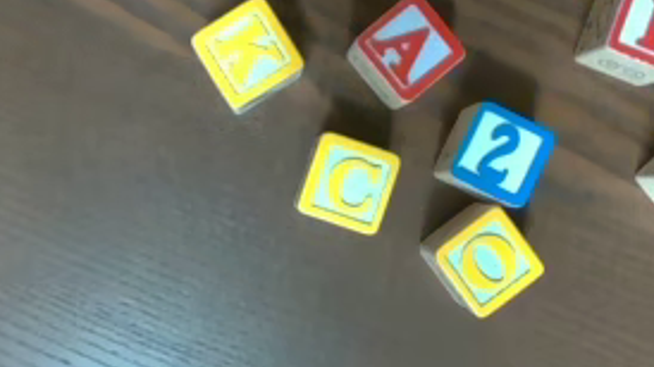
Input: What's the camera's distance to pixel [72, 349]?
(A) 29.6 cm
(B) 15.9 cm
Output: A
Input: How far off is pixel [156, 291] from pixel [72, 349]?
(A) 4.0 cm
(B) 7.6 cm
Output: A
Input: What distance separates pixel [175, 72] from the camera?
(A) 16.0 cm
(B) 29.8 cm
(C) 103.4 cm
(D) 55.5 cm
Output: B
